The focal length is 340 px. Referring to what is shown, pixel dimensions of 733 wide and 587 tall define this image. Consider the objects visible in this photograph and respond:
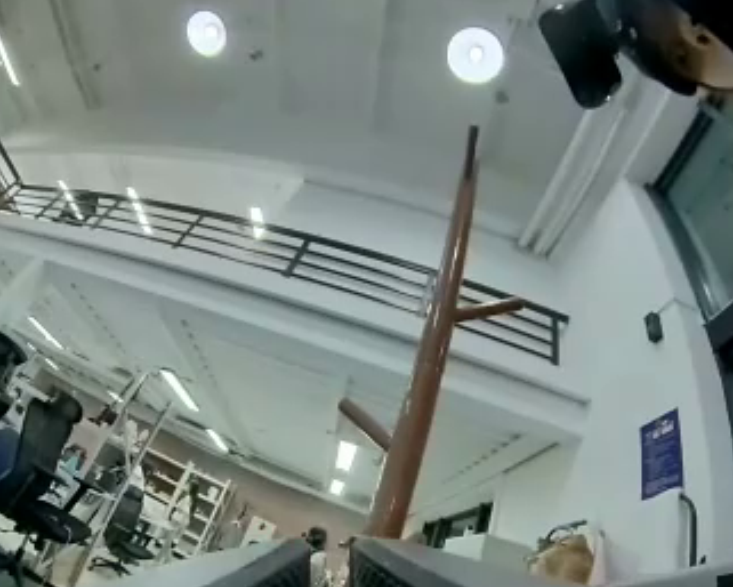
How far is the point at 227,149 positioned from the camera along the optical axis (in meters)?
4.863

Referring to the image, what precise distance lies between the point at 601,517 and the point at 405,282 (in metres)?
2.504

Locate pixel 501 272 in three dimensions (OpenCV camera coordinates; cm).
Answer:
(150.4, -26.0, 384.6)

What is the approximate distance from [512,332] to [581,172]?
201.3cm

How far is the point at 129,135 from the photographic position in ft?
16.764

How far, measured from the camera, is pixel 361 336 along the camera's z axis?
269.8 cm

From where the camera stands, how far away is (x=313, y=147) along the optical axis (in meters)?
4.839

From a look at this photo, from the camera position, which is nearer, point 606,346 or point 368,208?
point 606,346

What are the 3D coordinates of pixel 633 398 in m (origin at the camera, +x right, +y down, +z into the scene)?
(1.816, 0.612, 1.969)

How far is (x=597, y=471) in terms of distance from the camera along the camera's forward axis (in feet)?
6.500

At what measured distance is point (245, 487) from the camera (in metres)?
5.801

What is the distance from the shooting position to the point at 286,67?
14.677 feet

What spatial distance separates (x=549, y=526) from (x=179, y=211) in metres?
4.967

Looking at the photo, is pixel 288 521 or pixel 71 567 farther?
pixel 288 521

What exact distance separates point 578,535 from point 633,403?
3.417 feet

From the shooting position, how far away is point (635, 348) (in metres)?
2.169

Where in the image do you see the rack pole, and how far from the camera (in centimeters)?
(430, 362), 35.0 centimeters
